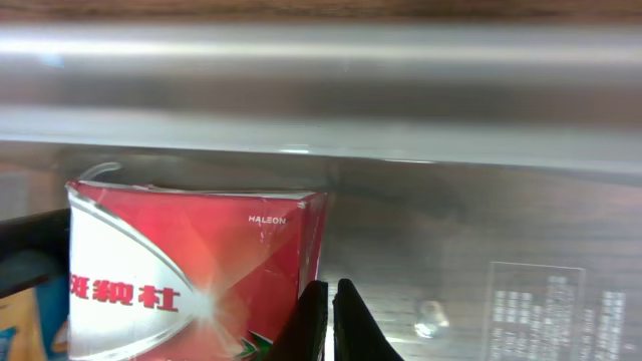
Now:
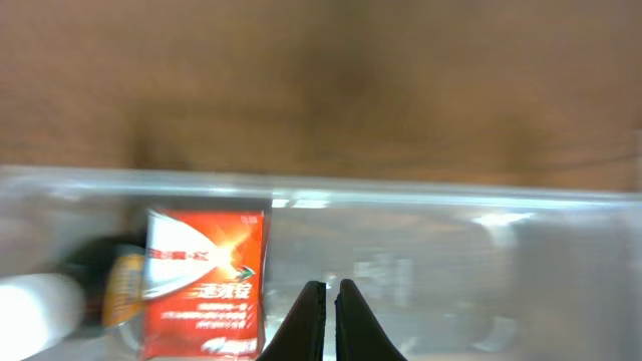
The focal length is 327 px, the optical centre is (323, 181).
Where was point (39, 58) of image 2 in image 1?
out of view
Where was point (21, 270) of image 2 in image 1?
out of view
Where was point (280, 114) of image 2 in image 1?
out of view
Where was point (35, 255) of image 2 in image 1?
out of view
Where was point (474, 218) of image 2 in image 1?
out of view
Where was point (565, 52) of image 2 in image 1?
out of view
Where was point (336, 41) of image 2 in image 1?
out of view
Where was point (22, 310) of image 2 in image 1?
out of view
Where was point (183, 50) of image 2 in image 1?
out of view
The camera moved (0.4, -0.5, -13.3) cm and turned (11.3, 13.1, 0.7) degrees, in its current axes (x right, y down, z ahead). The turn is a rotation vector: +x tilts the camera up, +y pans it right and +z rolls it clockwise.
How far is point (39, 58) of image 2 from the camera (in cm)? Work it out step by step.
In image 1: out of view, so can't triangulate
Depth ≈ 23.8 cm
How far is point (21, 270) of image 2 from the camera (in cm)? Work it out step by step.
In image 1: out of view, so can't triangulate
Depth ≈ 22.5 cm
